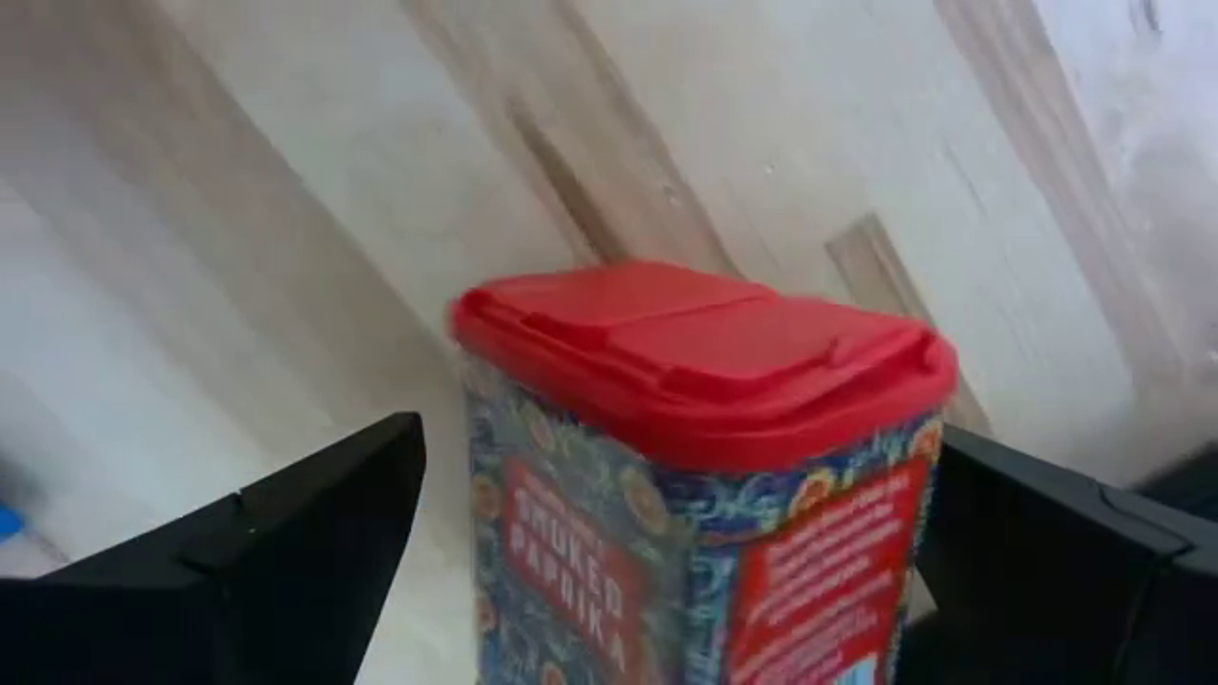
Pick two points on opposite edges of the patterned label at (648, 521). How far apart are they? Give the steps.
True size ≈ 6.3 cm
Edge pixels: (474, 521), (914, 521)
Size in pixels = 914 - 474 = 440 px
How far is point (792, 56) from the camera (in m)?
0.11
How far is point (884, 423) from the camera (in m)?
0.07
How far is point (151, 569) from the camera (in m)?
0.06
